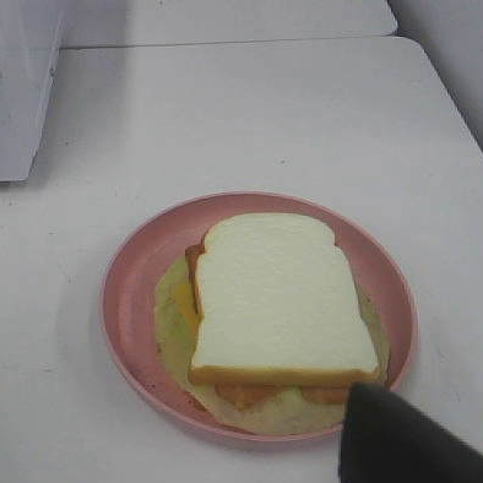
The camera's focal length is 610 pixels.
From the jaws, how far left or right is the white-bread sandwich, in centimetres? Tell me briefly.
Answer:
8 centimetres right to line up with the white-bread sandwich.
Which direction, left or right, aligns the end effector with the pink plate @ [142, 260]? Tell me briefly.
Answer:
Going by the photo, left.
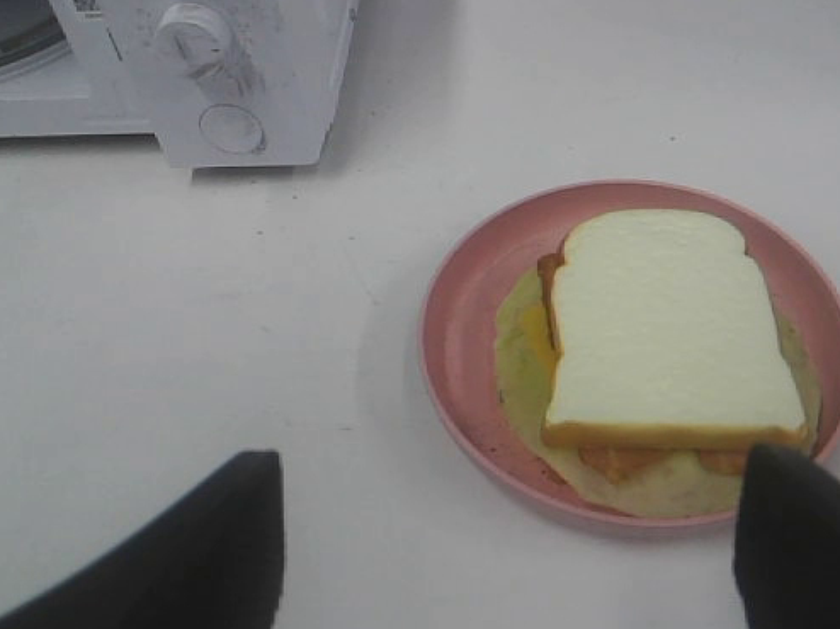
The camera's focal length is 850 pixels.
From the jaws, how far left or right is the white-bread sandwich, in centimetres? Tell me briefly.
Answer:
8 centimetres right to line up with the white-bread sandwich.
